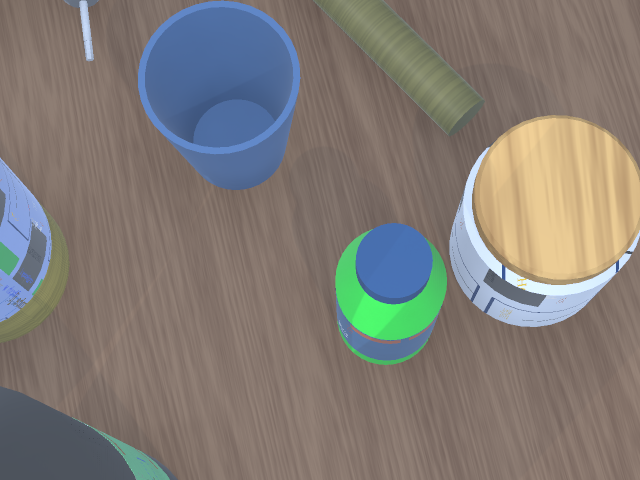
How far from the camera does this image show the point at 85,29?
2.149 ft

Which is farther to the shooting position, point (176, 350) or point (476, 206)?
point (176, 350)

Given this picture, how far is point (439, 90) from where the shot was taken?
631 mm

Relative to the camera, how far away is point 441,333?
628 millimetres

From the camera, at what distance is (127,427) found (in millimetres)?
621

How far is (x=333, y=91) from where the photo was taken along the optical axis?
2.159ft

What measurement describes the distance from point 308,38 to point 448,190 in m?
0.106

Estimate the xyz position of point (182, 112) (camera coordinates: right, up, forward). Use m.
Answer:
(-0.066, 0.061, 0.626)

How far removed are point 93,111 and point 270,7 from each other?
0.105 metres

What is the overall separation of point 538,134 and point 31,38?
10.87 inches

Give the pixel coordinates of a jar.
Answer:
(545, 220)

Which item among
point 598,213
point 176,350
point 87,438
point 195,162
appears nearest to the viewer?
point 87,438

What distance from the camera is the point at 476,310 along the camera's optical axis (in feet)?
2.069

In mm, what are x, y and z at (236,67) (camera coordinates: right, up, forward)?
(-40, 82, 622)

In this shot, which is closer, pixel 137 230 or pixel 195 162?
pixel 195 162

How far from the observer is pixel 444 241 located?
0.639 meters

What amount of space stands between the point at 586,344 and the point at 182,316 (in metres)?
0.195

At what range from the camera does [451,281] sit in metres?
0.634
